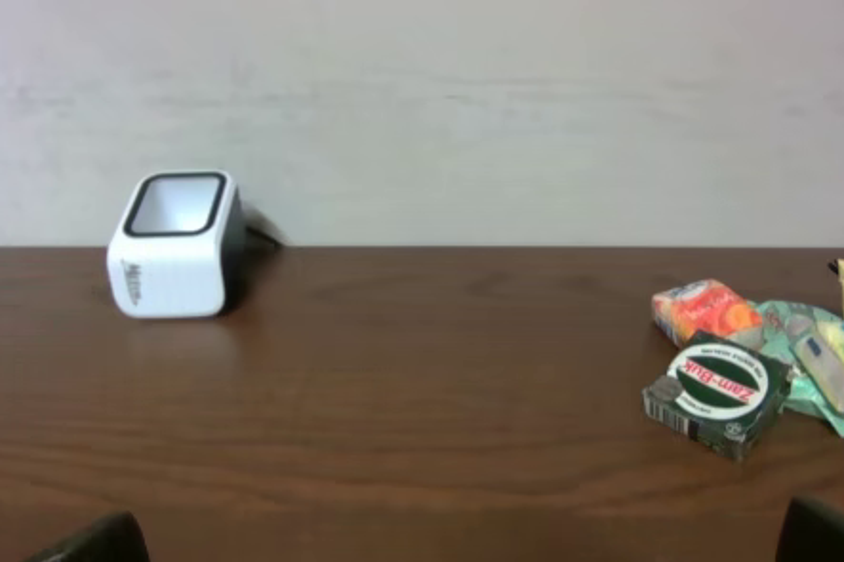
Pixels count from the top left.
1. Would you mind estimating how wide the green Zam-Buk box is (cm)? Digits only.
6.4
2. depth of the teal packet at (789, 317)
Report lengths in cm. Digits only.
42.8
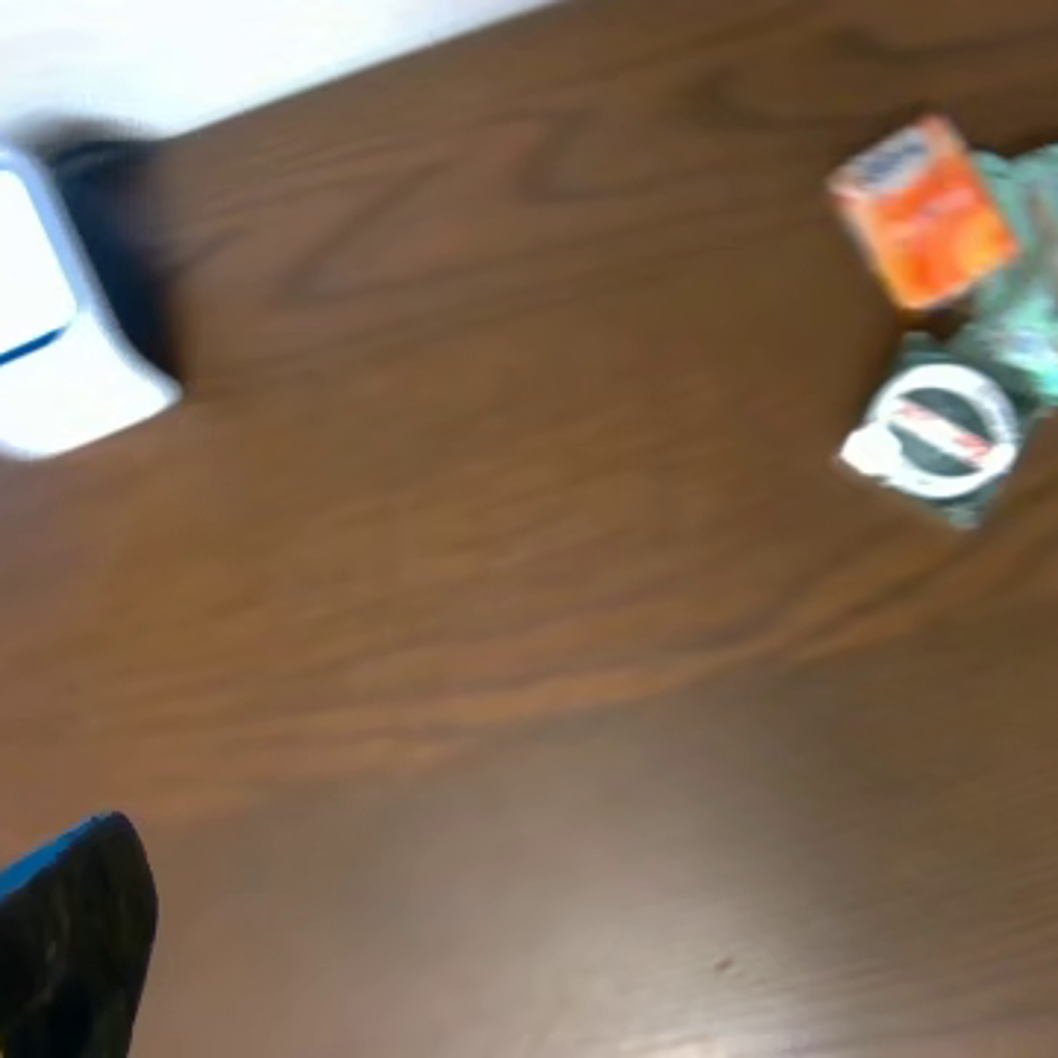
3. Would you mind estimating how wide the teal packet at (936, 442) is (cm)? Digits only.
6.5
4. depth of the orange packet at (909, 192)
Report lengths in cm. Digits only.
41.7
